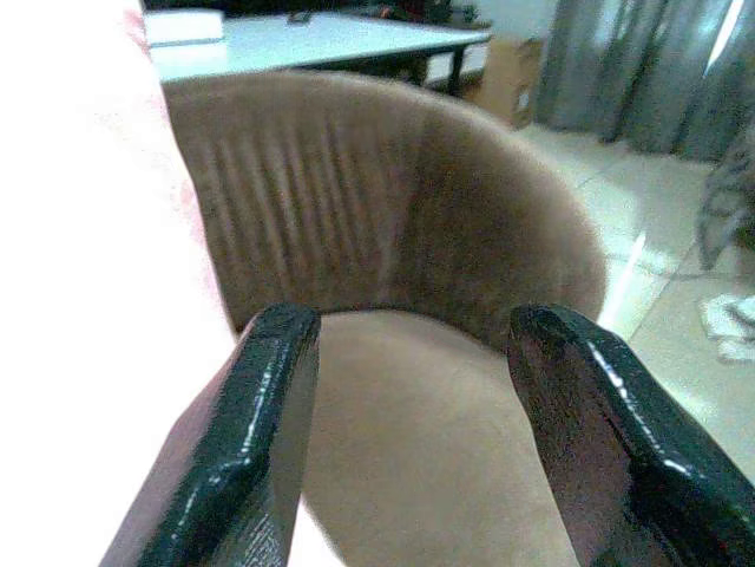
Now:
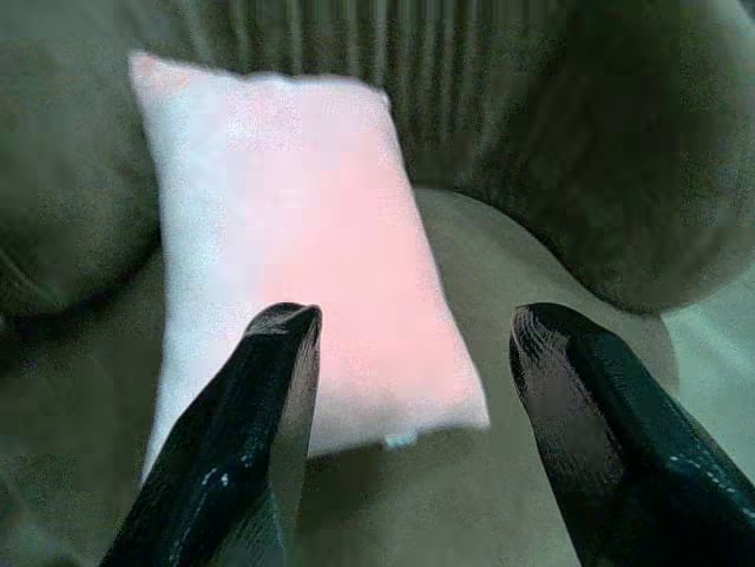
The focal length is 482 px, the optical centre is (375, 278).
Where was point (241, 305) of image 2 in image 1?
hidden
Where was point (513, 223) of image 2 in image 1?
[431, 323]
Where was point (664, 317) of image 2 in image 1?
hidden
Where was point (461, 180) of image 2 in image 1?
[379, 298]
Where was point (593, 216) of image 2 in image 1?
[483, 298]
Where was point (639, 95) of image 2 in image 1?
[478, 205]
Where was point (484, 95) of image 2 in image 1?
[376, 232]
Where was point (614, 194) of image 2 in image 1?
[489, 277]
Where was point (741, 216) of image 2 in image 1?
[574, 267]
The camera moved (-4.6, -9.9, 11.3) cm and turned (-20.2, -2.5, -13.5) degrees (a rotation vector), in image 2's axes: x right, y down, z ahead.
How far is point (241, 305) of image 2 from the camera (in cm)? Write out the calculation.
Match in image 1: hidden, so can't triangulate
Estimated depth: about 35.6 cm
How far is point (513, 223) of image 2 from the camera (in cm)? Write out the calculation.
Match in image 1: (431, 323)
Lens distortion: small
With the camera's turn undone = (431, 323) rotated by (20.2, 2.5, 13.5) degrees = (462, 167)
Shift in y = 167 - 223 = -56 px
Pixels from centre = 167 - 278 = -111 px
Depth = (focal length * move down - pixels from centre * move ahead) / shift = (482 * (-9.9) - (-111) * 11.3) / (-56) = (-4771.8 - (-1254.3)) / (-56) = -3517.5 / (-56) = 62.8 cm
